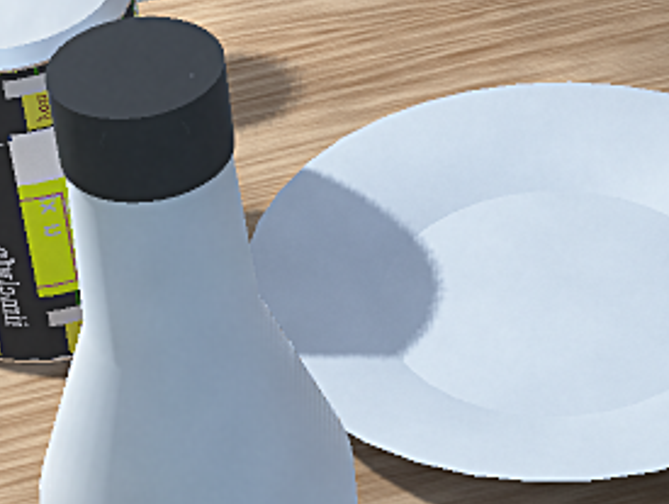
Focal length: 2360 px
What is the Euclidean distance between the plate at pixel (563, 278) and the bottle at pixel (198, 478)? Use mm. No need to be exact.
~293 mm.

Compute the depth of the bottle at pixel (198, 478) in camera coordinates. Use mm. No need to be exact.
~417 mm.

Straight-line distance, the spot at (190, 432) to the spot at (259, 493)? Use mm. No need to be exact.
~18 mm.

The spot at (594, 371) and the spot at (259, 493): which of them is farther from the lens?
The spot at (594, 371).

How far from the camera would you say the plate at pixel (563, 278) is? Use mm. No need to be exact.
~693 mm.

farther from camera: the spot at (190, 432) or the spot at (259, 25)?
The spot at (259, 25).

What is the distance between the camera and the spot at (69, 493)? Use mm. No need to be exact.
~430 mm.

What is the depth value of the spot at (103, 69)? Use mm. No need to be exact.
~389 mm.

